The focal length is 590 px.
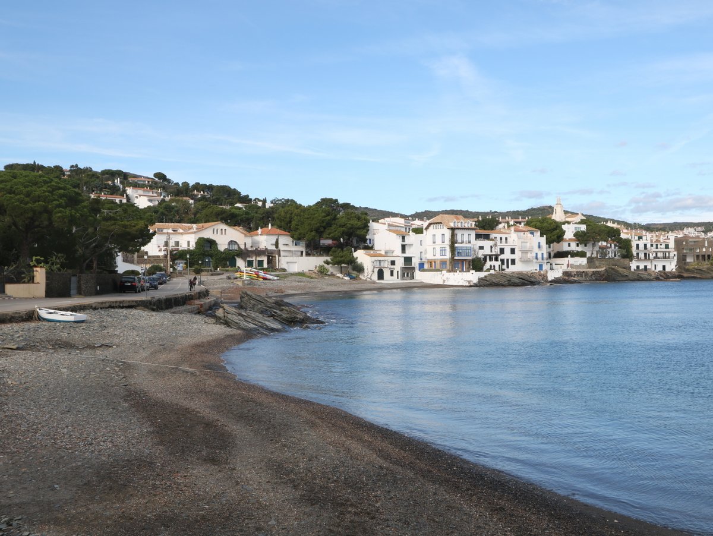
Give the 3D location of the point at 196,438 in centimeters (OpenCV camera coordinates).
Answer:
(-342, 365, 1271)

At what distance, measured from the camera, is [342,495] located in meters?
9.86

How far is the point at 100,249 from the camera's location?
47938 millimetres

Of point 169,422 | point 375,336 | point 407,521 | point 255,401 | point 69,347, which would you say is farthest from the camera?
point 375,336

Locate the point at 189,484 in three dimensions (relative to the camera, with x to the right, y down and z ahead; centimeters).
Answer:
(-277, 358, 980)

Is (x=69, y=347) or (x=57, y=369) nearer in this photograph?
(x=57, y=369)

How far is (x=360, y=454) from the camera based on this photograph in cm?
1254

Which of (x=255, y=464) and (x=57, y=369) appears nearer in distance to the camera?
(x=255, y=464)

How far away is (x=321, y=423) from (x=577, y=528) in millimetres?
7241

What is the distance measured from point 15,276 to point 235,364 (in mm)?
24191

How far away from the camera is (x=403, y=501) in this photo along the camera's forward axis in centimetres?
989

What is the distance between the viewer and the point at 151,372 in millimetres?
20938

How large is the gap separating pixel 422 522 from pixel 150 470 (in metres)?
4.83

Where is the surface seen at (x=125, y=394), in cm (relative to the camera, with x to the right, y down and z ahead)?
(-644, 354, 1652)

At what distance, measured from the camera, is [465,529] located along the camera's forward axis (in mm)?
8914

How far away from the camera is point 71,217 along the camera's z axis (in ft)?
136

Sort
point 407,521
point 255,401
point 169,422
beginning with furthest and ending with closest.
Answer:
point 255,401 > point 169,422 > point 407,521

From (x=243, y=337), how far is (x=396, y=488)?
28238mm

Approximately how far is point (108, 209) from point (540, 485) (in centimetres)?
5204

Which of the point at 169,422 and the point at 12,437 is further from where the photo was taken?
the point at 169,422

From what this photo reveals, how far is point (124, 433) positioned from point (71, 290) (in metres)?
33.6

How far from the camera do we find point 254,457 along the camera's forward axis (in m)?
11.6

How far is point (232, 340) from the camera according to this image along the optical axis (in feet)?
116
